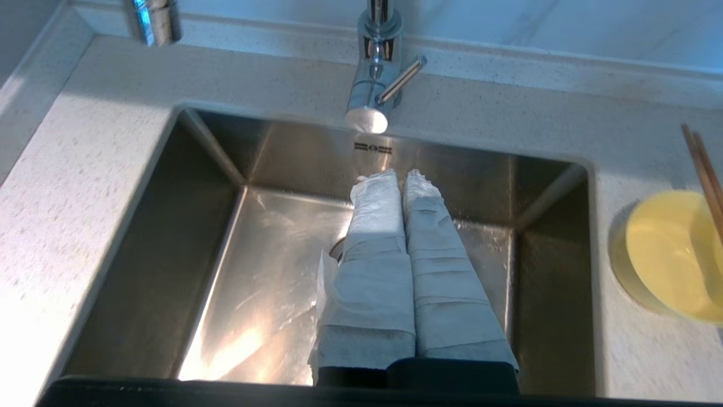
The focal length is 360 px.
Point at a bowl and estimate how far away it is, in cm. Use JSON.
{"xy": [672, 254], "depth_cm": 34.2}
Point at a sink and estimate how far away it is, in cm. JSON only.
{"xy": [271, 282], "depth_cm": 58.7}
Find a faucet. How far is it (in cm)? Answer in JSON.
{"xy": [375, 85], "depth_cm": 35.7}
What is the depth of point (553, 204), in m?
0.478
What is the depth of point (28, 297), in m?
0.362
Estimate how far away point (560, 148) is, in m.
0.410
